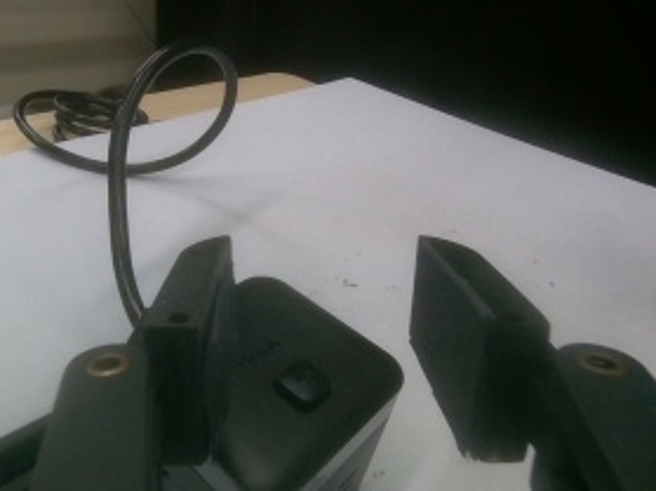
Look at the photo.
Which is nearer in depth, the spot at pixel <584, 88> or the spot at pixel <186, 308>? The spot at pixel <186, 308>.
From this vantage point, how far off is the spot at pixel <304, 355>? Roughly 0.14 metres.
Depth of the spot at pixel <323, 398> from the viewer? It's 0.13 metres away.
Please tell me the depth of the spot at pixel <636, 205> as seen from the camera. Maybe 0.43 metres.
